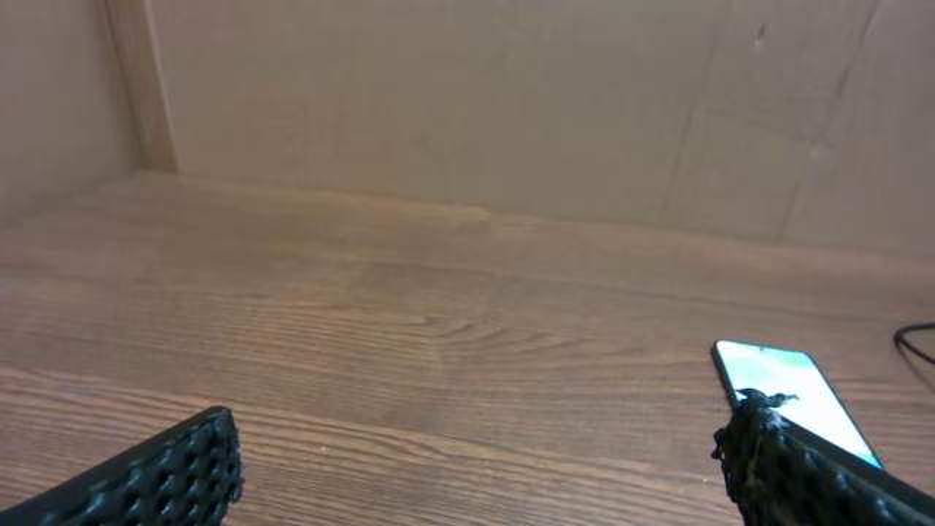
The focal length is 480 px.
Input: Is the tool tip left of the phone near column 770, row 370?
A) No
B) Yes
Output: B)
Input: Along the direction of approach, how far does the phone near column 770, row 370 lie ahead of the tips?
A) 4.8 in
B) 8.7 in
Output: B)
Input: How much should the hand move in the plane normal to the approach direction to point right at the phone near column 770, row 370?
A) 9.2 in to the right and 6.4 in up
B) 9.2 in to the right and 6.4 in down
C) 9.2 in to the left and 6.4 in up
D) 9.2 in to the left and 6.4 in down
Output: B)
